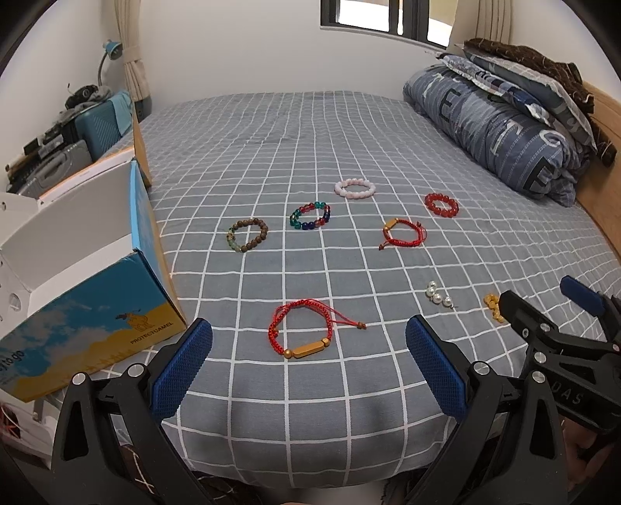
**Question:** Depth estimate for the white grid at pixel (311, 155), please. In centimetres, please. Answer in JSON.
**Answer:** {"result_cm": 55.2}

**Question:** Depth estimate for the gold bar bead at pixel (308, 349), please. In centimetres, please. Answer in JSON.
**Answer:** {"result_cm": 20.3}

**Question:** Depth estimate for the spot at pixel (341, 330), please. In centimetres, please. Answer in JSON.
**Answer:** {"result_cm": 22.5}

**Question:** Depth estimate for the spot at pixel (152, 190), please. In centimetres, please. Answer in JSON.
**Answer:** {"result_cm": 43.0}

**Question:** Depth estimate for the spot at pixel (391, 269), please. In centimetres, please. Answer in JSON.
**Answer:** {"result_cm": 28.4}

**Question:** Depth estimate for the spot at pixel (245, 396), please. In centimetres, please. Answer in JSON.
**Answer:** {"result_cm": 17.3}

